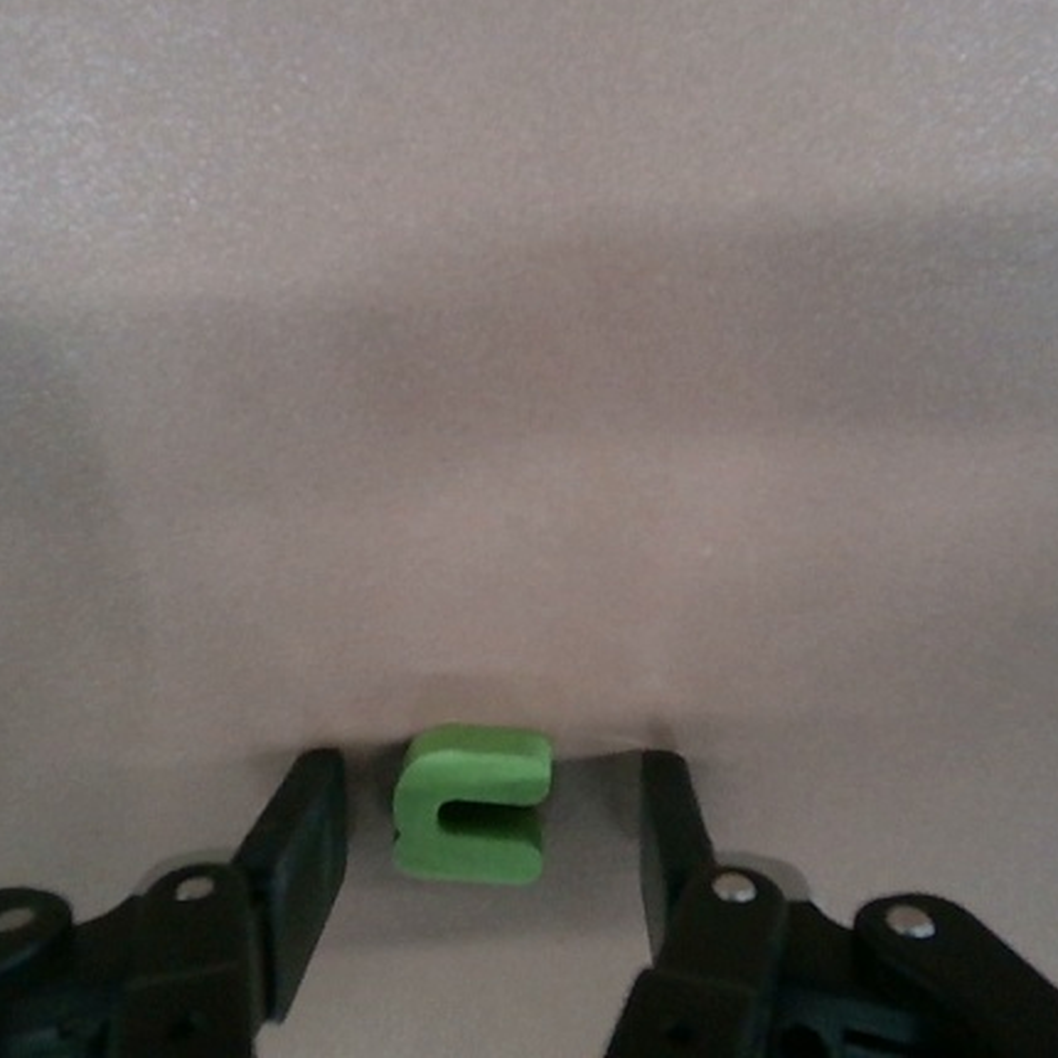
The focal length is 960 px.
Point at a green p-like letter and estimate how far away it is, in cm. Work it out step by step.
Pixel: (473, 781)
Opposite edges: (464, 879), (477, 727)
Span in the image = sqrt((477 - 464)**2 + (879 - 727)**2) = 153 px
True span ~ 2.4 cm
Depth = focal length * true span / span in the image = 960 * 2.4 / 153 = 15.1 cm
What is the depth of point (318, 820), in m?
0.142
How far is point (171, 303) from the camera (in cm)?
13.5
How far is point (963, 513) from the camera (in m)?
0.142
